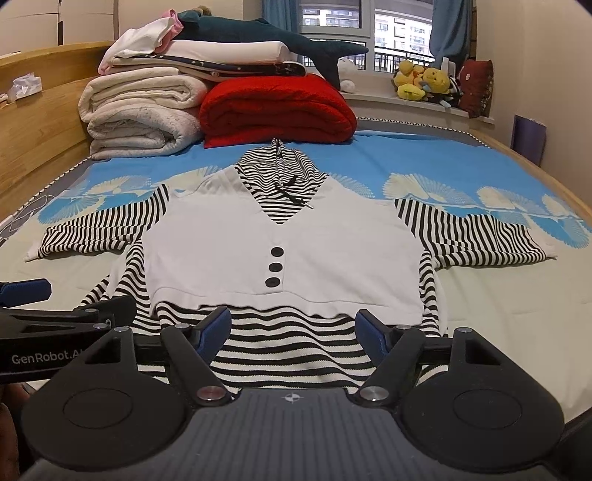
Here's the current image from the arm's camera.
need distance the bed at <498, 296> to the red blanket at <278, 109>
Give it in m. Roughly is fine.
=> 0.84 metres
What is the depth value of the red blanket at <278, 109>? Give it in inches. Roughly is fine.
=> 34 inches
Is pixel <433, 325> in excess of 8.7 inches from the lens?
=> yes
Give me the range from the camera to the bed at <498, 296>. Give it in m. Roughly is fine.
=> 0.35 metres
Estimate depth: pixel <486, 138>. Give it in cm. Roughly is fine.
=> 114 centimetres
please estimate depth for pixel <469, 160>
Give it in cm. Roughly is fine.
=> 88 centimetres
